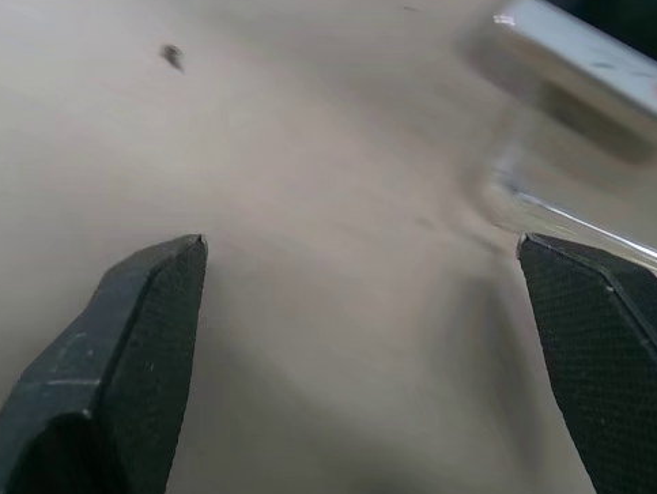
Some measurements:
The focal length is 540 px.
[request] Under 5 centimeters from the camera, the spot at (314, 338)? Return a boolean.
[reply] False
